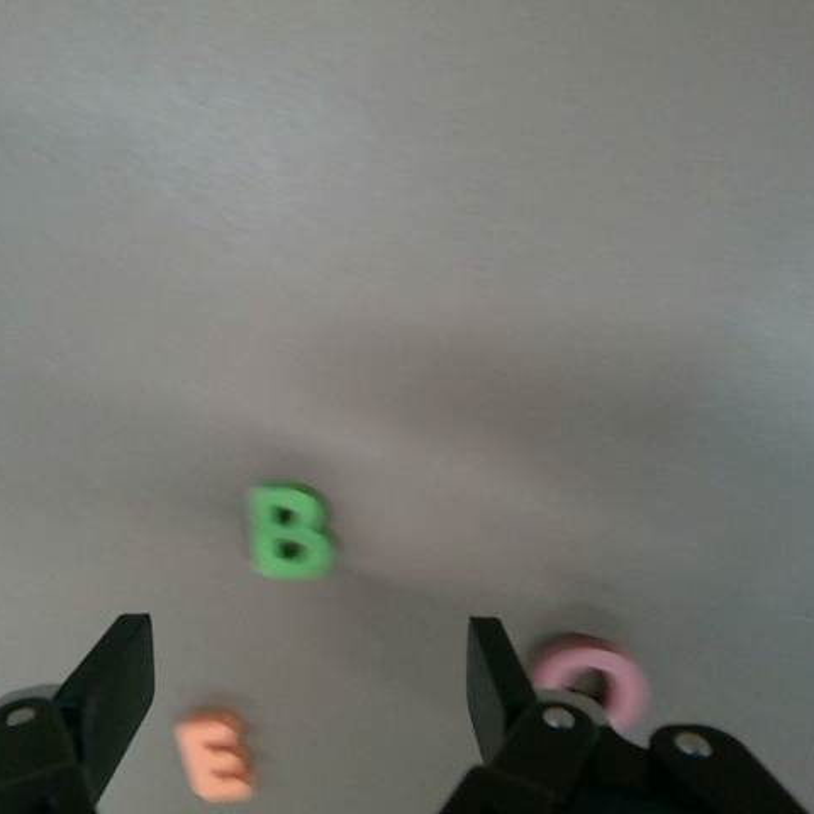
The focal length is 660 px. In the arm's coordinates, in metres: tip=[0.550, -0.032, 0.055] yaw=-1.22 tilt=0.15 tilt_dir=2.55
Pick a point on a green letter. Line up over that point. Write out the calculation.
Green letter: pixel (289, 538)
Where the gripper would land: (341, 564)
Offset right in the image ~ -0.017 m
Offset up in the image ~ 0.013 m
Image right, in the arm's axes = (cos(yaw), sin(yaw)) = (cos(-1.22), sin(-1.22)) = (0.344, -0.939)
Image up, in the arm's axes = (-sin(yaw), cos(yaw)) = (0.939, 0.344)
Move = offset right * image right + offset up * image up = -0.017 * (0.344, -0.939) + 0.013 * (0.939, 0.344) = (0.006, 0.020) m
New position = tip + move = (0.550, -0.032) + (0.006, 0.020) = (0.556, -0.012) m
Distance to move = sqrt(0.006**2 + 0.020**2) = 0.021 m
Lined up before the move (within 0.02 m)? 0.021 >= 0.02, so no
